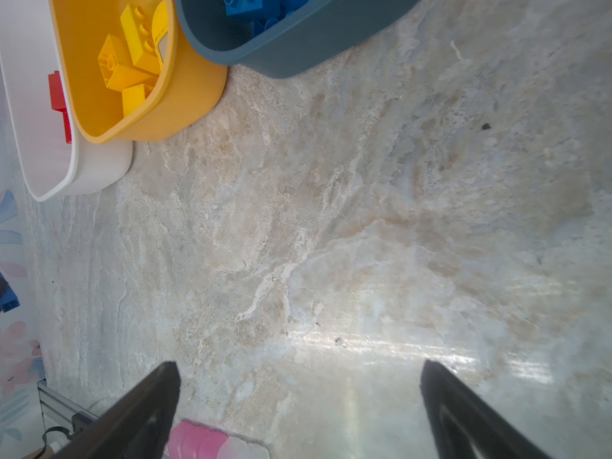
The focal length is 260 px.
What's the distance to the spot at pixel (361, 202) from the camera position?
roughly 185 mm

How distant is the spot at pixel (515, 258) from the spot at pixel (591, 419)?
roughly 85 mm

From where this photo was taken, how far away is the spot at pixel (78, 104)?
roughly 243 mm

